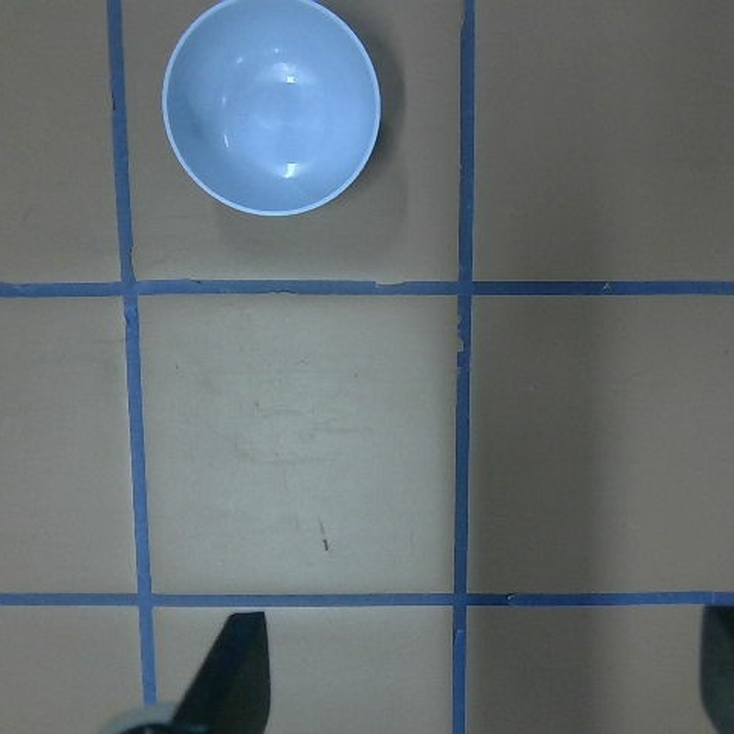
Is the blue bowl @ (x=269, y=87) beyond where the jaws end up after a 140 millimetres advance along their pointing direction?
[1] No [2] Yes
2
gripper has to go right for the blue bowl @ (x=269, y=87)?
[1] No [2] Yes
1
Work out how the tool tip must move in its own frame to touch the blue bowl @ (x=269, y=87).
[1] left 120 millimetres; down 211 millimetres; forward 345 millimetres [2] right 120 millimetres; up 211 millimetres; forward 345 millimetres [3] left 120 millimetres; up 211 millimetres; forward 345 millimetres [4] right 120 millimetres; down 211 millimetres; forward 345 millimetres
3
